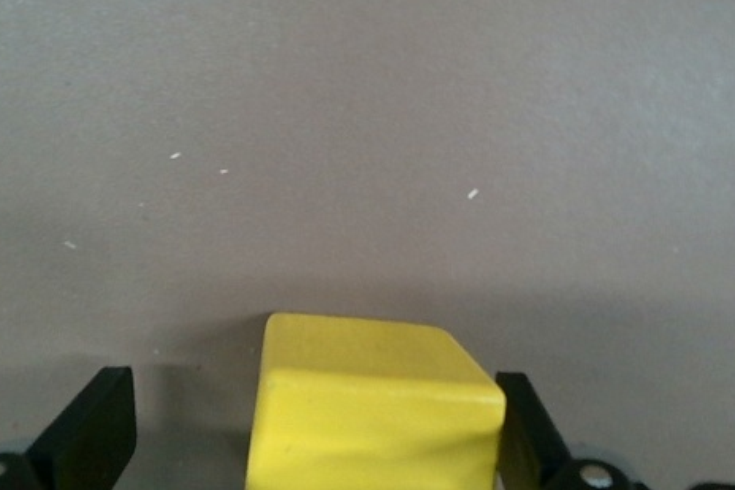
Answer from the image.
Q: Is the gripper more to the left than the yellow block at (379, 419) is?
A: Yes.
